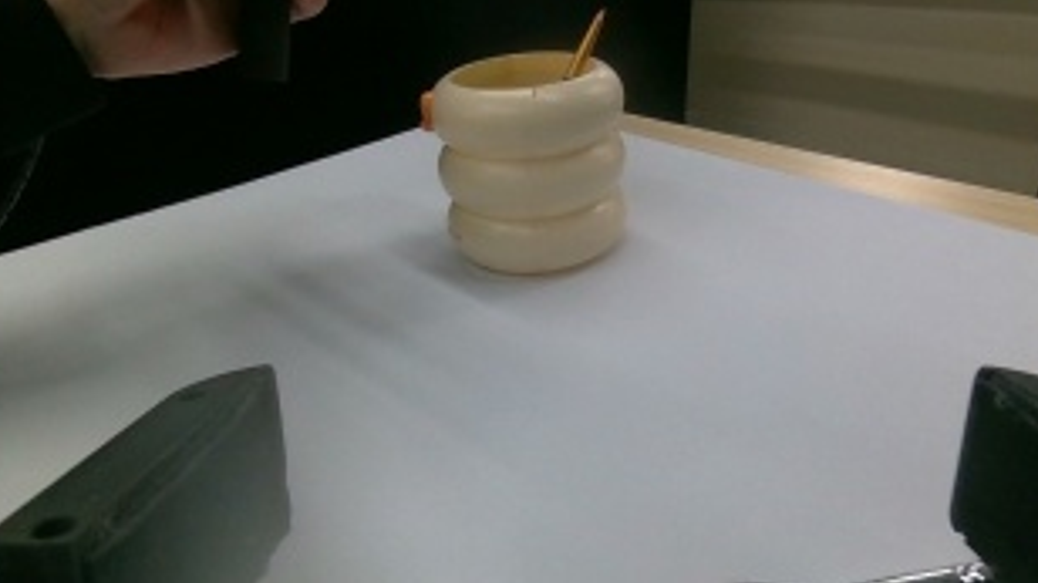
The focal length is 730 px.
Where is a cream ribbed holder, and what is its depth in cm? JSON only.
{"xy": [524, 123], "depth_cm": 34.7}
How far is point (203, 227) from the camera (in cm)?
50.9
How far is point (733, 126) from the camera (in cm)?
169.2
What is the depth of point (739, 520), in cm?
23.9
